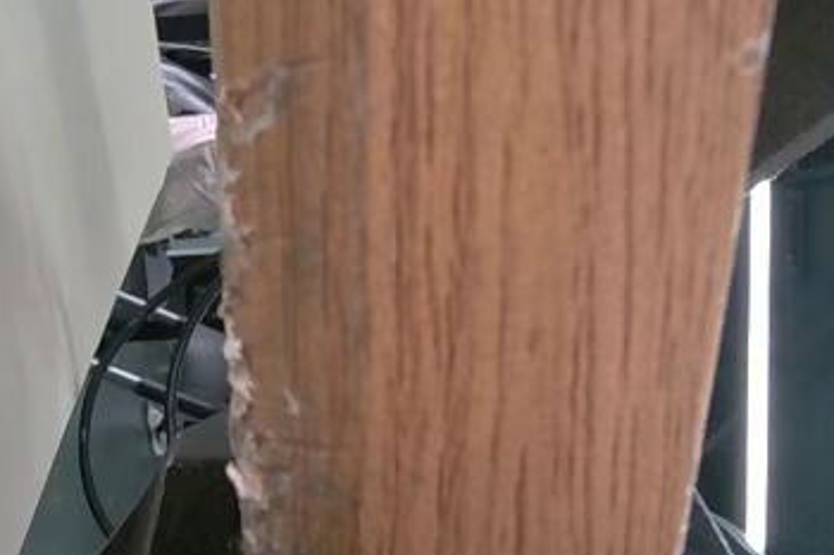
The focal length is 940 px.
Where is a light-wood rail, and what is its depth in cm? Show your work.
Location: (487, 337)
Endpoints: (229, 364), (713, 364)
Size in pixels = 713 - 229 = 484 px
Actual size ≈ 2.9 cm
Depth = focal length · actual size / size in pixels = 940 · 2.9 / 484 = 5.6 cm
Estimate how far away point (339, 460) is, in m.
0.06
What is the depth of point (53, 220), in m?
0.38
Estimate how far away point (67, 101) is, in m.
0.41
